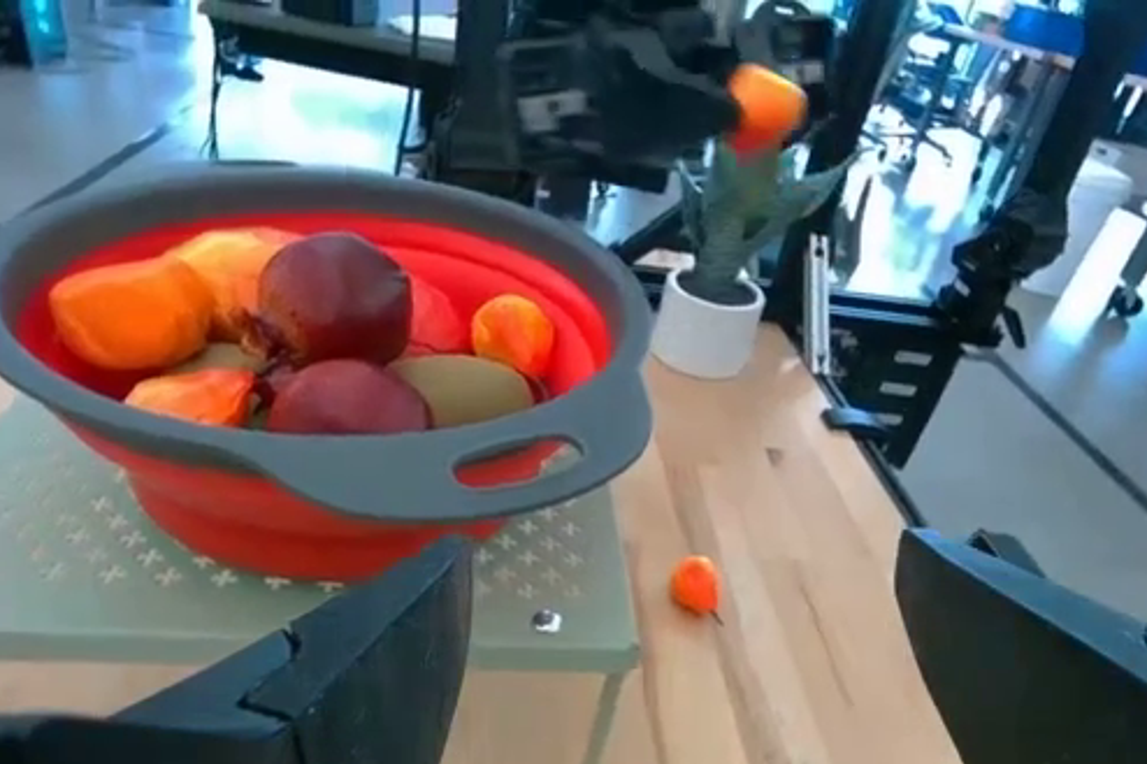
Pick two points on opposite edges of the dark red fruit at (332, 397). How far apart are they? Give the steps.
Physical size ≈ 3.7 cm
Endpoints: (277, 397), (419, 397)
Size in the image = 419 − 277 = 142 px
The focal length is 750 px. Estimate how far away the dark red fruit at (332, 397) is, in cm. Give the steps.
Distance = focal length × physical size / size in the image = 750 × 3.7 / 142 = 19.5 cm
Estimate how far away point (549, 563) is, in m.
0.265
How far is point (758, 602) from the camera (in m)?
0.480
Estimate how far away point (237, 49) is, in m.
1.154
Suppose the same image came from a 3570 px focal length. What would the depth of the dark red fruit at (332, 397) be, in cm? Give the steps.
Distance = focal length × physical size / size in the image = 3570 × 3.7 / 142 = 93.0 cm
